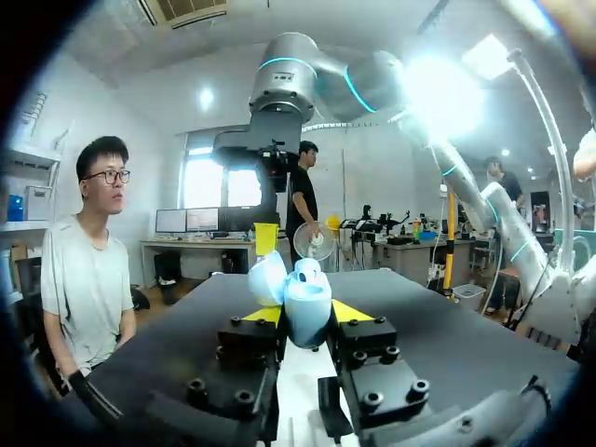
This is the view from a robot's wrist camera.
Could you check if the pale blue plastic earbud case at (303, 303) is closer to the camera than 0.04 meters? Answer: Nope
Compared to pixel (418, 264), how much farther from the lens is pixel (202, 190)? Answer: 1.26 meters
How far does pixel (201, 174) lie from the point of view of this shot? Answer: 2.73 meters
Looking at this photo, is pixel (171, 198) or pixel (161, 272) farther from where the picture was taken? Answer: Pixel (171, 198)
